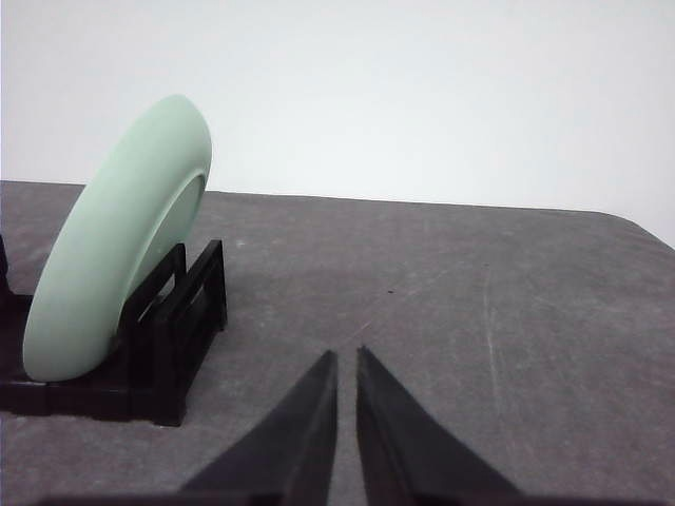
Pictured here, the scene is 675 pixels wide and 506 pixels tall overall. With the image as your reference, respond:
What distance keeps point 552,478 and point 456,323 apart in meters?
0.164

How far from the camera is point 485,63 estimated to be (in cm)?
66.3

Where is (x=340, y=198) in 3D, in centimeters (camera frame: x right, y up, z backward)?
(-1.0, 8.2, -73.1)

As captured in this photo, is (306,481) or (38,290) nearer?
(306,481)

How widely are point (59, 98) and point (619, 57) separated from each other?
784 millimetres

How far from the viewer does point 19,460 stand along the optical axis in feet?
0.885

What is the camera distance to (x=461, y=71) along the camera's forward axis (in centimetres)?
66.6

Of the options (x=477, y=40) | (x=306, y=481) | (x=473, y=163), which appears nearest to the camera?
(x=306, y=481)

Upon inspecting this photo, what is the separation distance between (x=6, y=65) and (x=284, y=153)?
39.7 cm

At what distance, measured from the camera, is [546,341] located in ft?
1.343

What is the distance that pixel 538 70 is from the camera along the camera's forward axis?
667mm

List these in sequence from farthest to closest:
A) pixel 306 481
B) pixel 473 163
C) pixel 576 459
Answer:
pixel 473 163, pixel 576 459, pixel 306 481

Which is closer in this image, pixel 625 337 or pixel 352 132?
pixel 625 337

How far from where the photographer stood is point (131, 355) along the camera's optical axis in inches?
11.52

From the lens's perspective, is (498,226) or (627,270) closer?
(627,270)

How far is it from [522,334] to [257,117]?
47.4 cm

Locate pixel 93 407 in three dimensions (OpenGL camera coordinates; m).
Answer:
(-0.158, -0.097, -0.299)

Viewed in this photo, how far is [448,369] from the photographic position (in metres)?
0.367

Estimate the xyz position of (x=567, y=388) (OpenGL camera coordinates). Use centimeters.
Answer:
(16.4, -10.1, -35.5)

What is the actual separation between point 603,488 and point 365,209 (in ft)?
1.562

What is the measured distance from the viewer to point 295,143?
0.704m

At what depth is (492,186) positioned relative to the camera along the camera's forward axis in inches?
28.82

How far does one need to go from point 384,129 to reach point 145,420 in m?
0.520
